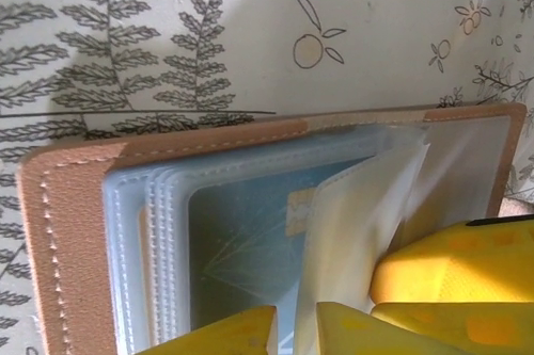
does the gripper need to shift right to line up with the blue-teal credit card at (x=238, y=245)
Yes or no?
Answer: no
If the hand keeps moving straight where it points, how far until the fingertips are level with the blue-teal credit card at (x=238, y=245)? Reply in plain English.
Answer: Roughly 0.5 centimeters.
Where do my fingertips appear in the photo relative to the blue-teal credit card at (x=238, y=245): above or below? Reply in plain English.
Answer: In the photo, the fingertips are below the blue-teal credit card at (x=238, y=245).
